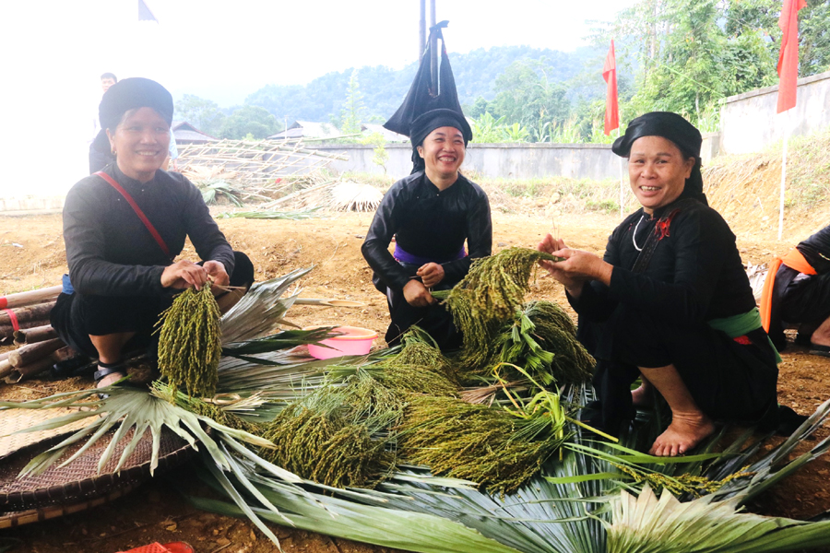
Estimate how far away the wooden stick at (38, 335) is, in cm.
322.9
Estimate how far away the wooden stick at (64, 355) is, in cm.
313.7
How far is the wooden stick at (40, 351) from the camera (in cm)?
301.4
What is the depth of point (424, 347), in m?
2.74
